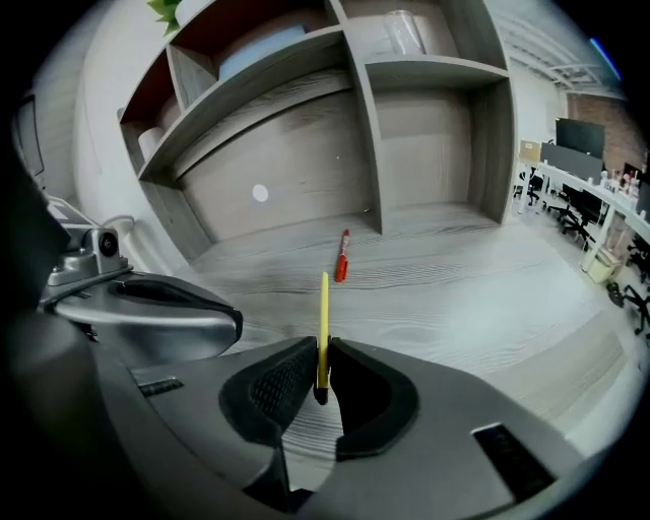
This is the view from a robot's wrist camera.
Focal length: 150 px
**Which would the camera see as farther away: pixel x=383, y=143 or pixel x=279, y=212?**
I think pixel x=279, y=212.

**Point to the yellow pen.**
x=323, y=316

